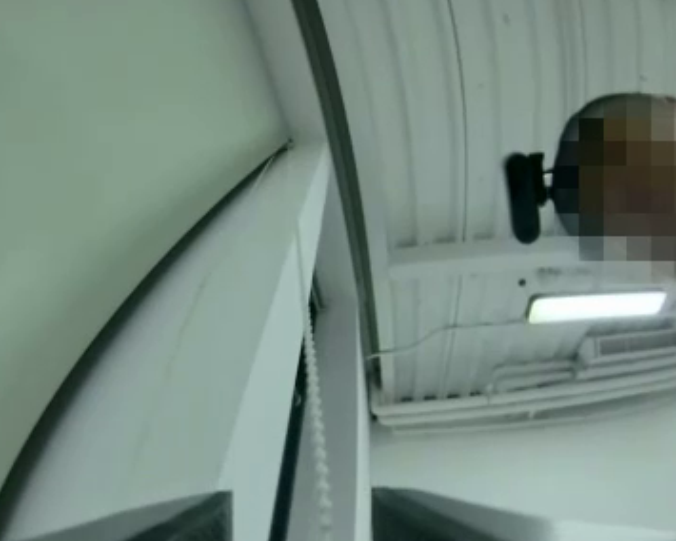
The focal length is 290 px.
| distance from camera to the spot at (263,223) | 433 mm. |
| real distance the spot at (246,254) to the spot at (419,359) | 2168 mm. |
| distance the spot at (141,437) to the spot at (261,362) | 104 mm. |
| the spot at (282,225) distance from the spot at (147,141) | 216 mm. |
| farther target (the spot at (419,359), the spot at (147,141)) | The spot at (419,359). |
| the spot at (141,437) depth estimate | 140 mm. |
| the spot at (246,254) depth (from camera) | 350 mm. |
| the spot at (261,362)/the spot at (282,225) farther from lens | The spot at (282,225). |
